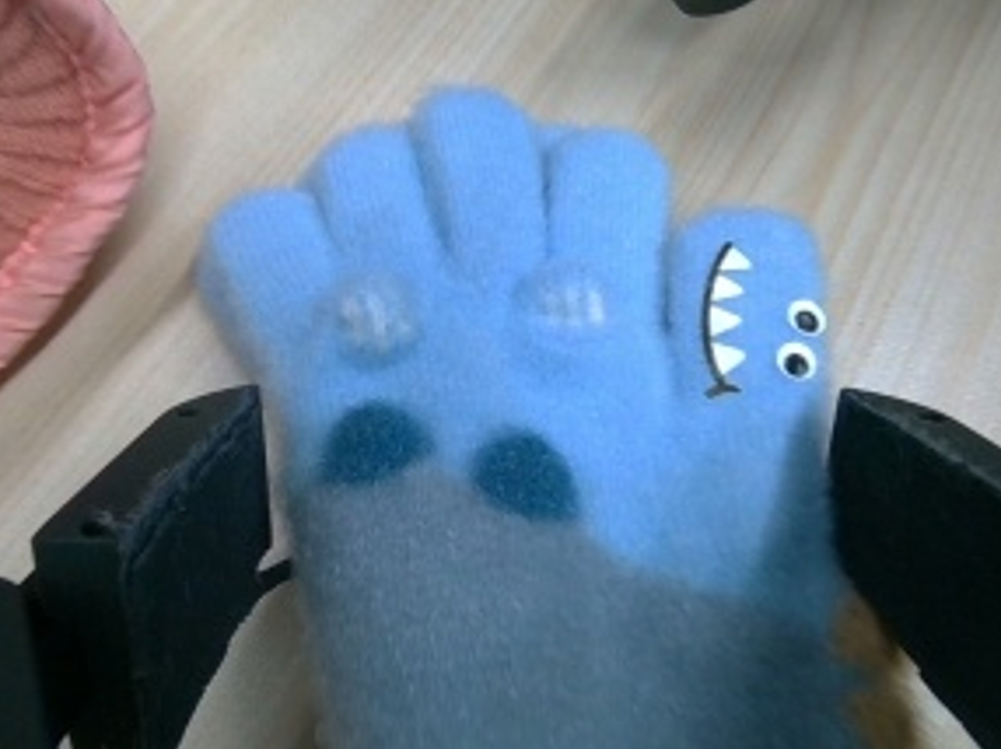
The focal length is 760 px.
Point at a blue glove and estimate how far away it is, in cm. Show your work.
Location: (526, 348)
Edge pixels: (285, 479), (825, 431)
Size in the image = sqrt((825 - 285)**2 + (479 - 431)**2) = 542 px
Actual size ~ 6.2 cm
Depth = focal length * actual size / size in the image = 760 * 6.2 / 542 = 8.7 cm
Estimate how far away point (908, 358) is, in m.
0.133
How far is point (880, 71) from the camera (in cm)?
15.9
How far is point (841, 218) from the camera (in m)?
0.144
